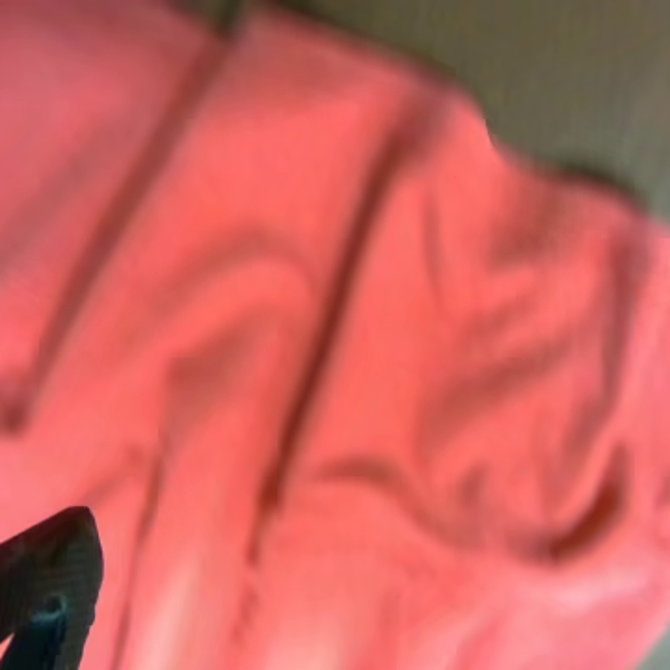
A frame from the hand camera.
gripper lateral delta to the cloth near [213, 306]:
2.7 inches left.
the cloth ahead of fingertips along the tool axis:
5.6 inches.
